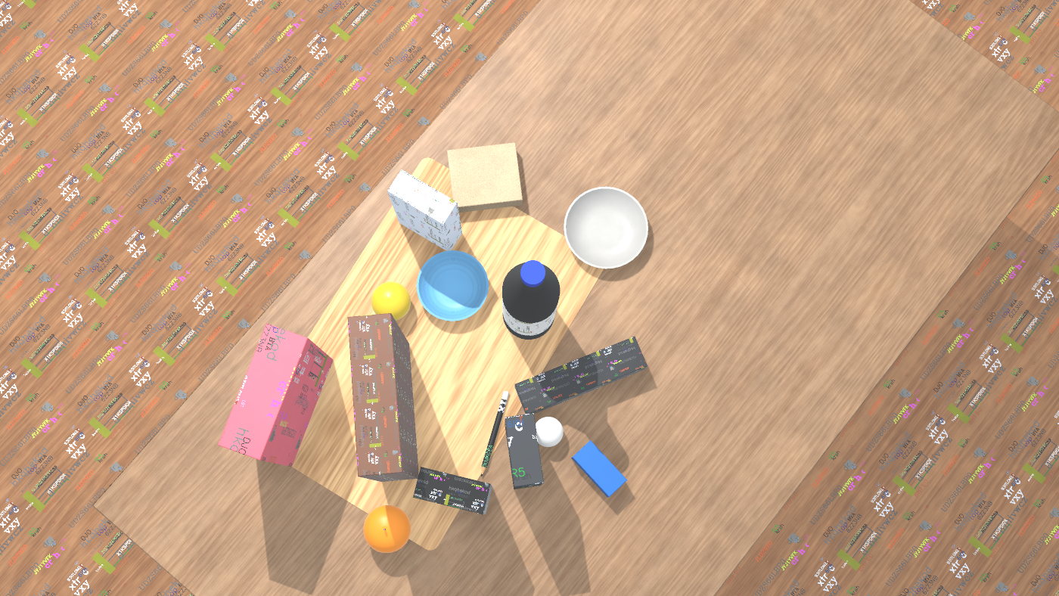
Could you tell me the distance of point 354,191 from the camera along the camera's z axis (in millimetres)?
2470

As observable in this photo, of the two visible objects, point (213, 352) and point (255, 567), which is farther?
point (213, 352)

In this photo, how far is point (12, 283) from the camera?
2.421m

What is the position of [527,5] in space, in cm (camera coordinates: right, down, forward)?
(-0.4, -64.9, 255.4)

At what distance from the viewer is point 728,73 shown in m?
1.760

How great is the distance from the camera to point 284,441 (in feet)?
5.012

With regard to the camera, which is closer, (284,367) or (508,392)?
(284,367)

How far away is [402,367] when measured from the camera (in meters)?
1.521

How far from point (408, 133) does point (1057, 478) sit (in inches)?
60.77

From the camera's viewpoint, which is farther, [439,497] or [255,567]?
[255,567]

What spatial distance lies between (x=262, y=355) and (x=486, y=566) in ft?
1.462

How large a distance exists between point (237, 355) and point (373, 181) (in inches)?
34.57

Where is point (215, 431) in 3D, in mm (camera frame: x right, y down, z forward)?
(-449, 191, 1648)

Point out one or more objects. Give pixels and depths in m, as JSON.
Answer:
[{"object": "box", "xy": [485, 177], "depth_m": 1.689}, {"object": "ball", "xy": [391, 299], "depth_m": 1.629}]

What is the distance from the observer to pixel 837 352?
5.528 feet

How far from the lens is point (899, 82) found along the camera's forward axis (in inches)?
69.38

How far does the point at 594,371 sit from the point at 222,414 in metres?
0.537

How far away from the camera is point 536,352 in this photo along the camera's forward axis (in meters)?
1.676
